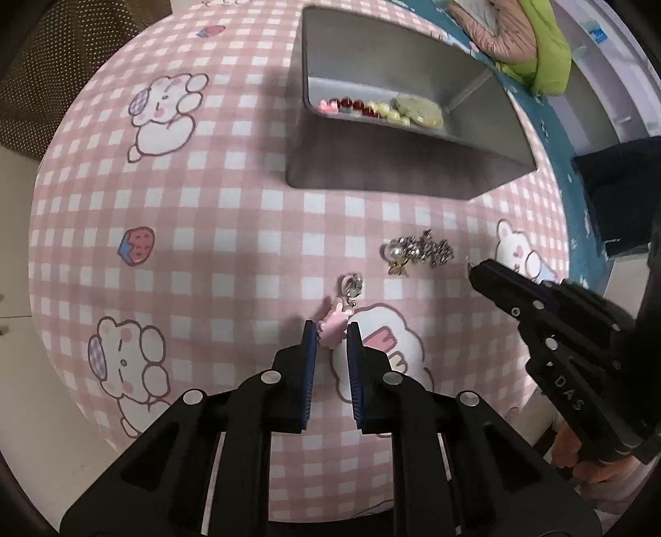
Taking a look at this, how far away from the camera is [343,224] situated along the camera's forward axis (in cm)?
14.4

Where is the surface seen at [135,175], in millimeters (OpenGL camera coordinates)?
(-120, 56, -114)

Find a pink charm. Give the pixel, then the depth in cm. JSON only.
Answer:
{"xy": [334, 330], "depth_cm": 13.0}

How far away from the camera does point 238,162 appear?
0.13 meters

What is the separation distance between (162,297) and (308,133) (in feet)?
0.36

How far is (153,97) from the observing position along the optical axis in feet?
0.39

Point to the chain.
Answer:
(429, 247)

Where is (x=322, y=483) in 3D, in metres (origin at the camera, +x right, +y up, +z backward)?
(-0.005, -0.146, -0.124)

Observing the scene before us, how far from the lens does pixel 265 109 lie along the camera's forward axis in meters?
0.14

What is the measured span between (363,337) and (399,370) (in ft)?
0.11

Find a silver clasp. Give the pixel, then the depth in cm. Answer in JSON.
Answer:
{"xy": [353, 284], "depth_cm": 14.0}

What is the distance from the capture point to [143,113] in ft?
0.38

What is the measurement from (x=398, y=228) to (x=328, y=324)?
73mm

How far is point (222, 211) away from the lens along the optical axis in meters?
0.13

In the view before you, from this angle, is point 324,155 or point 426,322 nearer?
point 324,155

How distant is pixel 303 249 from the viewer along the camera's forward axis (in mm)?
137

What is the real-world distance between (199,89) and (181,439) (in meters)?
0.20

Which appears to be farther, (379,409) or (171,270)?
(171,270)

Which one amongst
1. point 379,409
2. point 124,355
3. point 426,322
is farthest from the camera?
point 426,322

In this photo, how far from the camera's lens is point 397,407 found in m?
0.07
